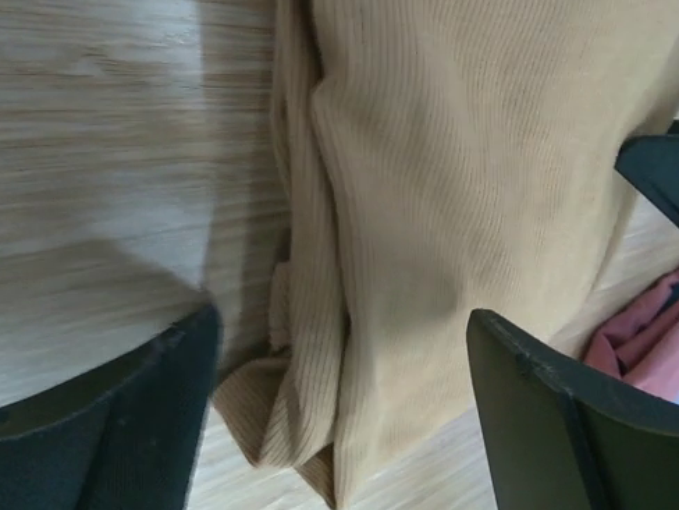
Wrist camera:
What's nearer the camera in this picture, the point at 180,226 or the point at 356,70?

point at 356,70

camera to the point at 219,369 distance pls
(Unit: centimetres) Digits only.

16

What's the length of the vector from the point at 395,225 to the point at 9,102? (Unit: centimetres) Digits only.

8

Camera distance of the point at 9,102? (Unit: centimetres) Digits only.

10

